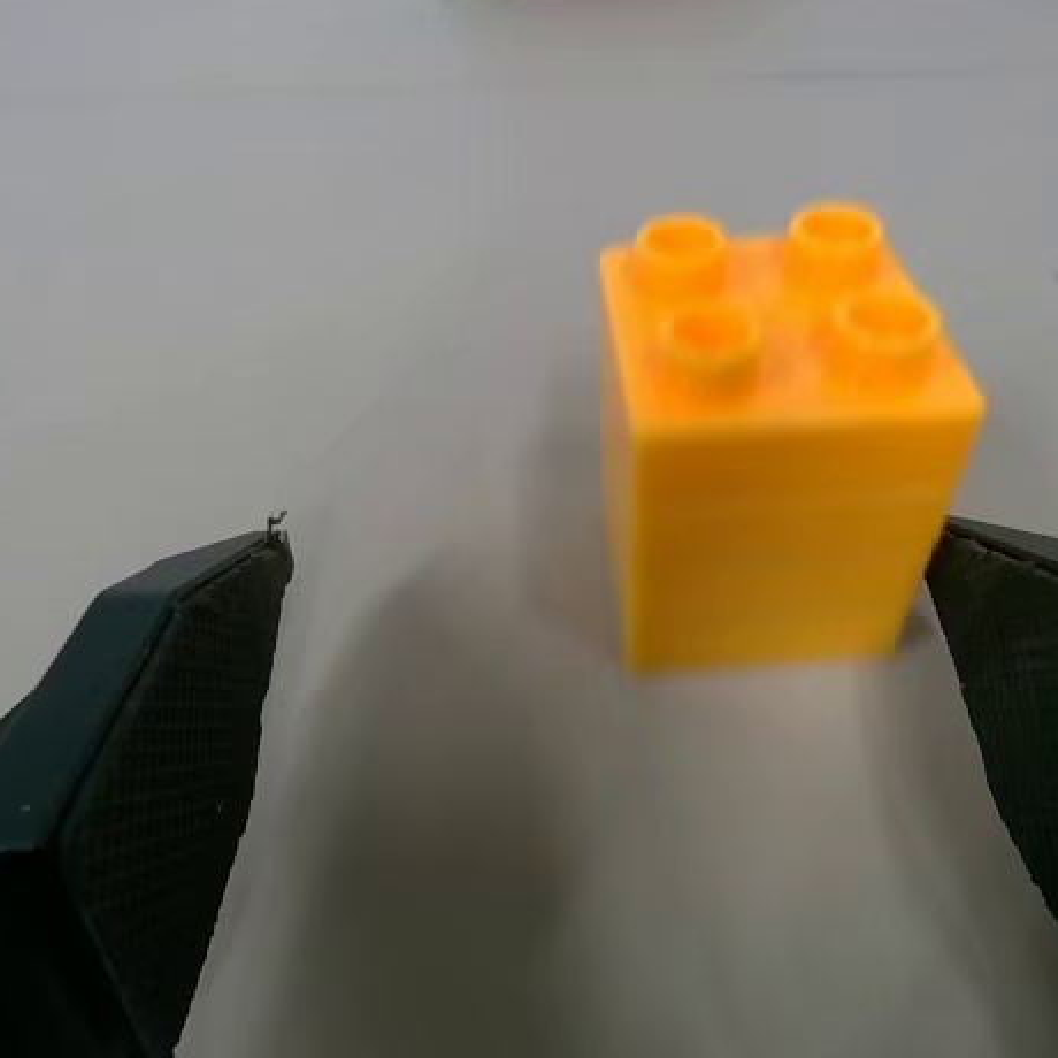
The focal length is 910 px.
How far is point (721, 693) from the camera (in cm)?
10.4
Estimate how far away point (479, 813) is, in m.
0.094
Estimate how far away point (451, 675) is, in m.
0.107
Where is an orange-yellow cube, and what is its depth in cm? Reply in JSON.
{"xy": [794, 403], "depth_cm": 8.3}
